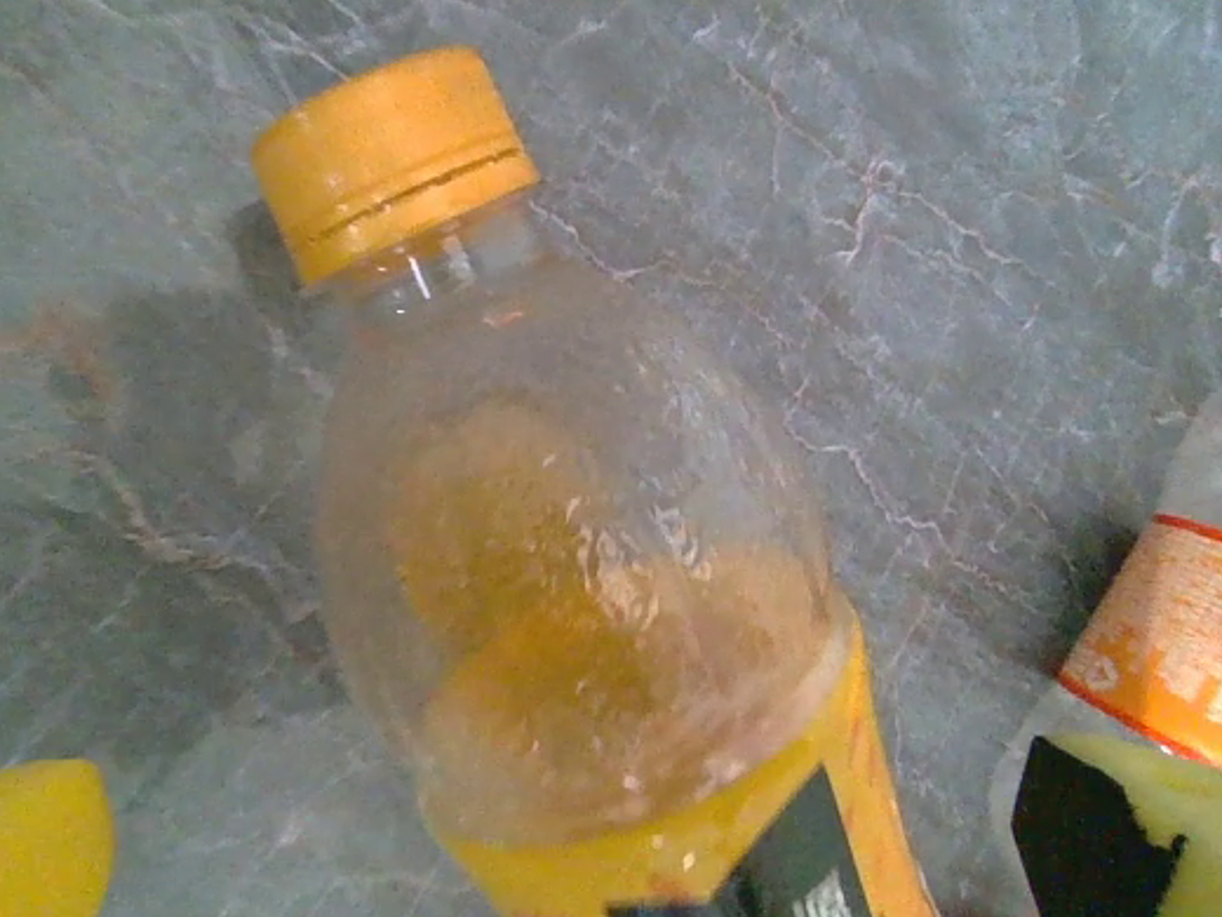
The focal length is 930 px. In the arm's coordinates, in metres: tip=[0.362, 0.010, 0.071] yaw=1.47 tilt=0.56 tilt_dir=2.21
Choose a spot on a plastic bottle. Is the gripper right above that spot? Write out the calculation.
Plastic bottle: at (588, 614)
Where the gripper would land: (538, 763)
Gap right in the image ≈ 0.006 m
Gap up in the image ≈ 0.016 m
Image right, in the arm's axes = (cos(yaw), sin(yaw)) = (cos(1.47), sin(1.47)) = (0.101, 0.995)
Image up, in the arm's axes = (-sin(yaw), cos(yaw)) = (-0.995, 0.101)
Move = gap right · image right + gap up · image up = 0.006 · (0.101, 0.995) + 0.016 · (-0.995, 0.101) = (-0.015, 0.008) m
Goal = tip + move = (0.362, 0.010) + (-0.015, 0.008) = (0.347, 0.018) m
Distance to move = √((-0.015)² + 0.008²) = 0.017 m
Lined up (within 0.02 m)? 0.017 < 0.02, so yes
